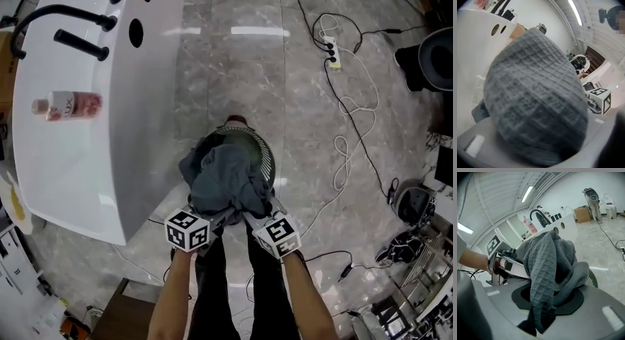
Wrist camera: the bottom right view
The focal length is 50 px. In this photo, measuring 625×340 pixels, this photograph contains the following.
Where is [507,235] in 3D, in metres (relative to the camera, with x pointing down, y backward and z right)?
(-1.298, -2.875, -2.237)

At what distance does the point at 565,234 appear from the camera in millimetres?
657

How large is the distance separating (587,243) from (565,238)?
42.1 cm

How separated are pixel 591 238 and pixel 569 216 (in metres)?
0.61

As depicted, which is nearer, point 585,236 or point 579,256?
point 579,256

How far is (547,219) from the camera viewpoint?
20.32 inches

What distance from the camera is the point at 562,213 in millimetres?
2097

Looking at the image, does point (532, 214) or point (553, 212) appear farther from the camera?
point (532, 214)

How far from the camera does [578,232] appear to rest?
91.5 centimetres

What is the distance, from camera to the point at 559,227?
573 mm

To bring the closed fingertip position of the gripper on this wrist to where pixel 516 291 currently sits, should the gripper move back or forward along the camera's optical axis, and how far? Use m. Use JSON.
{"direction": "back", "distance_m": 0.047}

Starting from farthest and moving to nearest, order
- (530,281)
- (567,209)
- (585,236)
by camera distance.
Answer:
1. (567,209)
2. (585,236)
3. (530,281)

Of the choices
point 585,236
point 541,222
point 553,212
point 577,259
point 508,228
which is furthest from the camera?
point 508,228

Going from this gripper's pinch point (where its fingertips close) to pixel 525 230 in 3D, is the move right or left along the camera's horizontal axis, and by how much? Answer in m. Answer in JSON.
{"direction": "left", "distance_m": 1.165}

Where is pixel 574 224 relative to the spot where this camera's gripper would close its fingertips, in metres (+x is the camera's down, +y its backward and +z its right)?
(-0.722, -0.692, 0.690)

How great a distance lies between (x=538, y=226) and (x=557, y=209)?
6.277 ft

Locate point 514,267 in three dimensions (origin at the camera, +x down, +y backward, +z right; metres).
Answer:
(0.025, -0.104, -0.059)

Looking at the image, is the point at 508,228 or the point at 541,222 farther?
the point at 508,228

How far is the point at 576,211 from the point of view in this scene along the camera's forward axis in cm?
116.0

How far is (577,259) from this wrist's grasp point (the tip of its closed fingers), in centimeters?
66.6

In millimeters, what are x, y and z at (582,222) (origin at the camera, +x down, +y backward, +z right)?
(-1299, -1291, 1554)

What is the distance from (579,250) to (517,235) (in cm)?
362.1

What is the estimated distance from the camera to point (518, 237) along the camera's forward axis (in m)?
3.21

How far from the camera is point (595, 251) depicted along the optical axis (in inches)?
16.92

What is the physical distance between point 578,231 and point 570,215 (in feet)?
1.99

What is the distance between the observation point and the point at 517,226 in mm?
3070

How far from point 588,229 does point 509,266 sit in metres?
1.57
